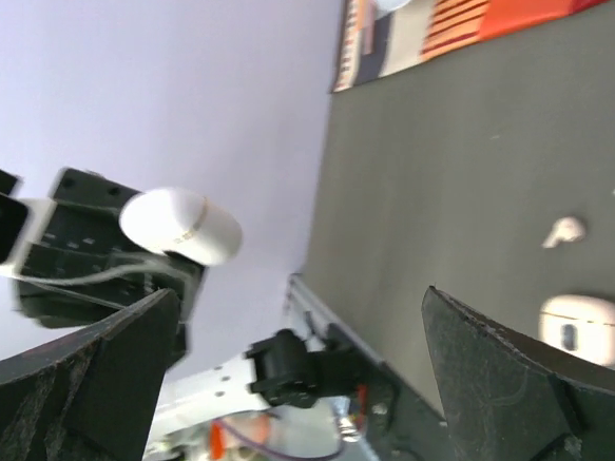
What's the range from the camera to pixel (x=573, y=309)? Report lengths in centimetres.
28.1 centimetres
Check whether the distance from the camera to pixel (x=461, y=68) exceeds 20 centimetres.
yes
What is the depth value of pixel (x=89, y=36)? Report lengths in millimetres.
632 millimetres
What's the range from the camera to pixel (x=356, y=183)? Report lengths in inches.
25.0 inches
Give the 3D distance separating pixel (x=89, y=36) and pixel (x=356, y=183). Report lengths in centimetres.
46.2 centimetres
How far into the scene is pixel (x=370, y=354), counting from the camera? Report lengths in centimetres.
55.2 centimetres
